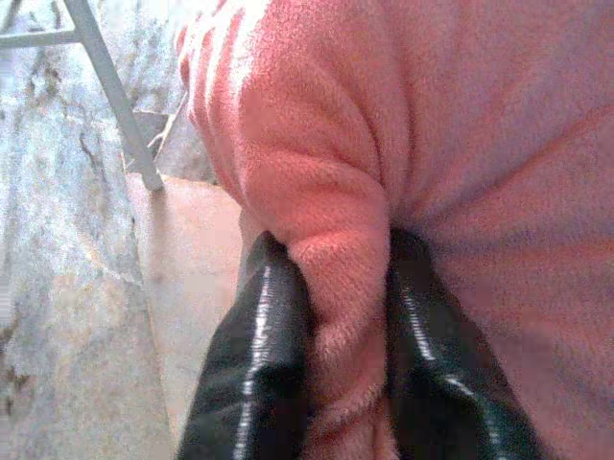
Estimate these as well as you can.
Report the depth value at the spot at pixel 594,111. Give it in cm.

~7.0 centimeters

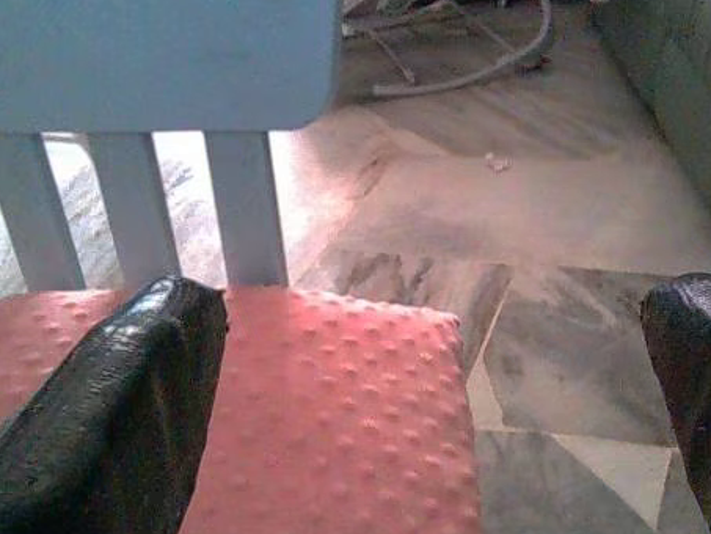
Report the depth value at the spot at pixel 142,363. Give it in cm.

~7.1 centimeters

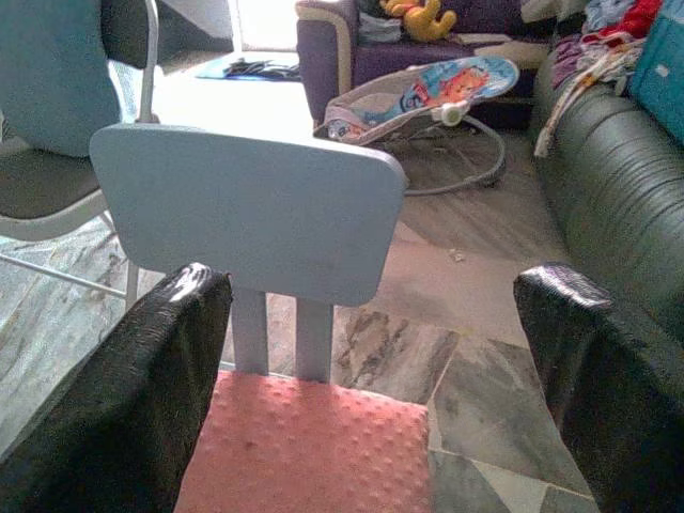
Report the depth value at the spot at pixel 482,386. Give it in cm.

~88.8 centimeters

